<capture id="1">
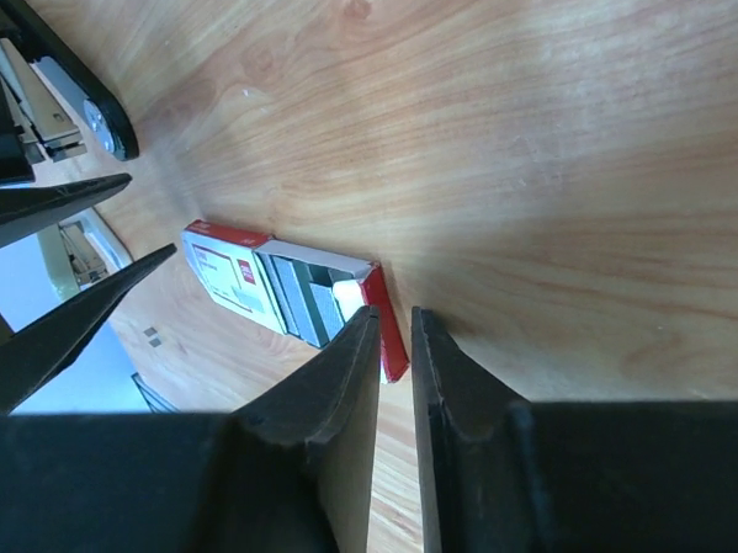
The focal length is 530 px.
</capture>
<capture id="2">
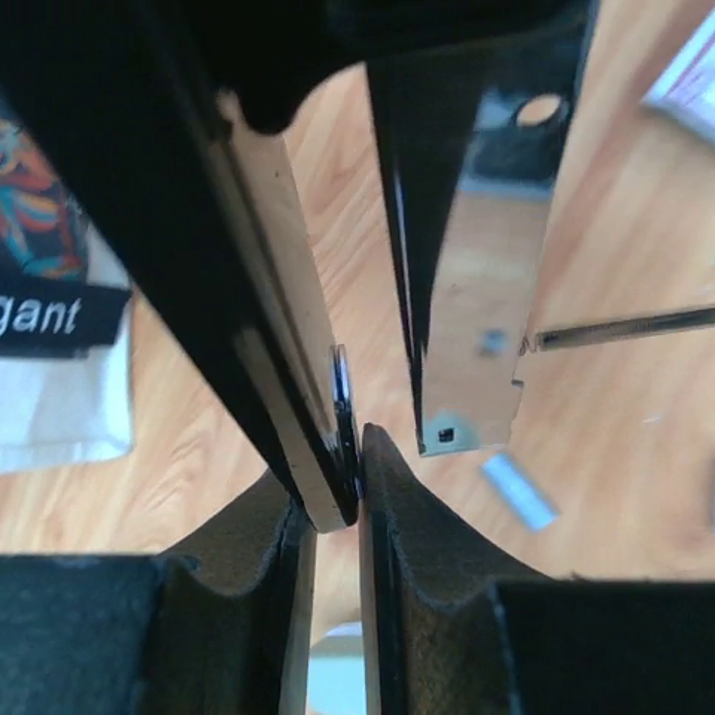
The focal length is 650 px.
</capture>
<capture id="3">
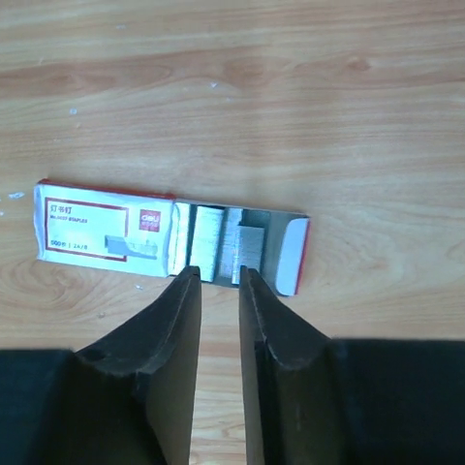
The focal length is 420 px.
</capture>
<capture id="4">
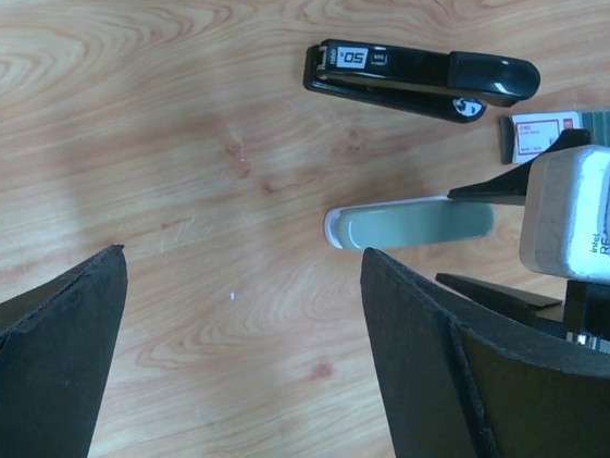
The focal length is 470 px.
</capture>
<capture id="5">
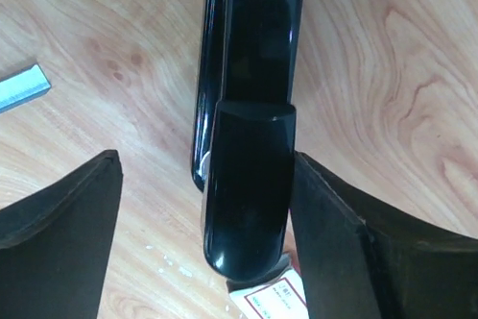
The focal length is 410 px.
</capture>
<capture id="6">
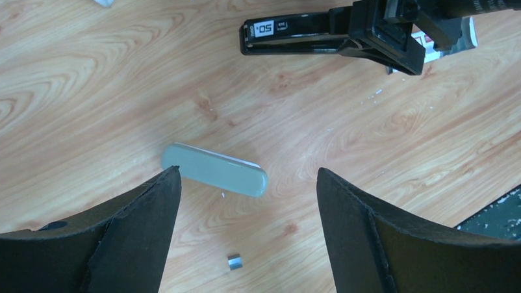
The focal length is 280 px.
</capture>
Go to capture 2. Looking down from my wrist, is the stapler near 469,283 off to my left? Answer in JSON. {"result": false}
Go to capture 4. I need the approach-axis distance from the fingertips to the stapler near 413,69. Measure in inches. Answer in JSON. {"result_in": 7.1}
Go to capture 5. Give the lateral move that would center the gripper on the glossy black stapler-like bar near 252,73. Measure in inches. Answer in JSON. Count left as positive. {"left_in": -0.8}
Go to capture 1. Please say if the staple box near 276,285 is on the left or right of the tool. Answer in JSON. {"result": "left"}
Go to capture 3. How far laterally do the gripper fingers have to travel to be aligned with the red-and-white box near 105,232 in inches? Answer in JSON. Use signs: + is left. {"left_in": 1.9}
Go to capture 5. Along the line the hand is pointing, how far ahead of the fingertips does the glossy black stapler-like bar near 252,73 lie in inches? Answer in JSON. {"result_in": 0.4}
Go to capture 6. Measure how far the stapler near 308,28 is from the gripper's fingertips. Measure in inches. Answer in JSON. {"result_in": 7.2}
